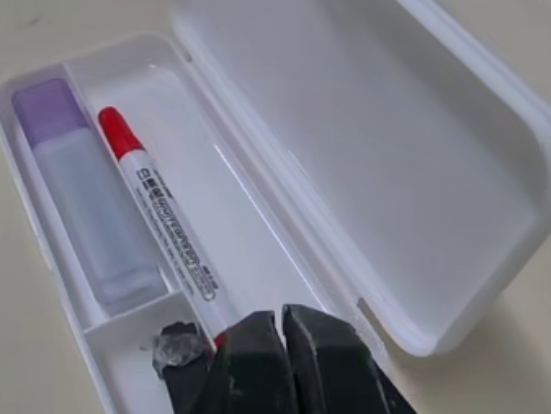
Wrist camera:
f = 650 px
Report the depth value at the red marker seen at <157, 205>. Answer in a sentence. Relative to the camera, the red marker seen at <157, 205> sits at a depth of 9.4 in.
The surface at <144, 334> — depth? Answer in a sentence. The camera's distance to the surface at <144, 334> comes out to 8.4 in.
I'd like to know the distance between the red marker seen at <157, 205> and the surface at <247, 177>. Answer in a sentence. The vector from the red marker seen at <157, 205> to the surface at <247, 177> has a length of 1.6 in.
What's the camera's distance to the surface at <154, 45>? Answer in a sentence. The camera sees the surface at <154, 45> at a depth of 12.0 in.
Measured from the camera, is the surface at <425, 40> farther than the surface at <401, 308>? Yes or no? no
Which is nearer in depth, the surface at <337, 355> or the surface at <103, 251>? Answer in a sentence. In the comparison between the surface at <337, 355> and the surface at <103, 251>, the closer to the camera is the surface at <337, 355>.
does the surface at <247, 177> exceed 20 in in distance from the camera
Yes or no? no
What's the distance between the surface at <425, 40> and the surface at <103, 251>? Answer in a sentence. Measured in 3D, the distance from the surface at <425, 40> to the surface at <103, 251> is 5.1 in.
